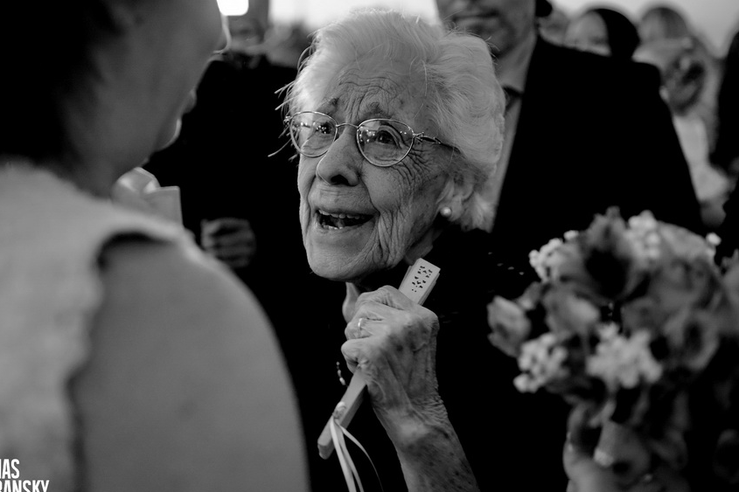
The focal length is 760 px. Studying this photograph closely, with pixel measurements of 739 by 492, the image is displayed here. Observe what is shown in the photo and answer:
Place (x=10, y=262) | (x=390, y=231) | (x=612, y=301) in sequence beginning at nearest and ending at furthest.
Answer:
(x=10, y=262), (x=612, y=301), (x=390, y=231)

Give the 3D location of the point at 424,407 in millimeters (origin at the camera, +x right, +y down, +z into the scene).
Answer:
(128, 376, 1781)

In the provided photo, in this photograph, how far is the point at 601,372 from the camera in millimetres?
1048

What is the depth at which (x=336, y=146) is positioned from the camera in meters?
2.14

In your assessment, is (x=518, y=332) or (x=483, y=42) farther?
(x=483, y=42)

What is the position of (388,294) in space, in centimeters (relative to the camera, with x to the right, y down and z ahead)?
(5, 12, 191)

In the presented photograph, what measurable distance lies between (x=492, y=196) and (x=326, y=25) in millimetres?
1028

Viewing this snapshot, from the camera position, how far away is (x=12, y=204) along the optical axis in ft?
2.48

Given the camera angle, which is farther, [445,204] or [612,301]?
[445,204]

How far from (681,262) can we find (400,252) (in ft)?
3.55

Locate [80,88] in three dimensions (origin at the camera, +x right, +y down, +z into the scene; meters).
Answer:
(-0.31, -0.17, 0.80)

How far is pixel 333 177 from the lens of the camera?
6.99 ft

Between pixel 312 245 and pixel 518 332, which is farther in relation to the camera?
pixel 312 245

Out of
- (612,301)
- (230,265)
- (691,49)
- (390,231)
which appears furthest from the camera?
(691,49)

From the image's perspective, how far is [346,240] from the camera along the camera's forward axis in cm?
211

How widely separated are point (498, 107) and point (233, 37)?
203 centimetres

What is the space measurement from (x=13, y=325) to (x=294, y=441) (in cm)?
30

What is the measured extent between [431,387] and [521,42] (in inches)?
74.9

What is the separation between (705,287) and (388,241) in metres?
1.12

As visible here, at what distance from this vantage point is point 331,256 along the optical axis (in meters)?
2.10

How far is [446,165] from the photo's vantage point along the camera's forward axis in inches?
85.5

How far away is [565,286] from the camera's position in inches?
44.7

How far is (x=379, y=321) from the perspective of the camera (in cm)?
183
